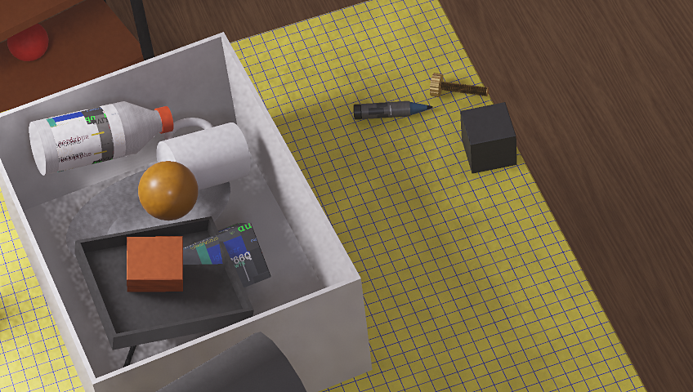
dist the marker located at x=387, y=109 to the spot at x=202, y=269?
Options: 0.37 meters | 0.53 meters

0.37 meters

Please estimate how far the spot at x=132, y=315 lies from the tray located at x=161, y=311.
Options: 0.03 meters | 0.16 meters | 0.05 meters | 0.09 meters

0.03 meters

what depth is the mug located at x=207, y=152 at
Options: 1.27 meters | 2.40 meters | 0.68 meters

2.40 meters

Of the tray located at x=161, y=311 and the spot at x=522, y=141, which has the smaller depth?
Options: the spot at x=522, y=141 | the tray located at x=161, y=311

the tray located at x=161, y=311

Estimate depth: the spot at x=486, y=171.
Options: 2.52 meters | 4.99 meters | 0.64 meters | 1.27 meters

2.52 meters

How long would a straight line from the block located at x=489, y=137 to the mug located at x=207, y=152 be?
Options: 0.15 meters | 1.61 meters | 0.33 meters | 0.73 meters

0.33 meters

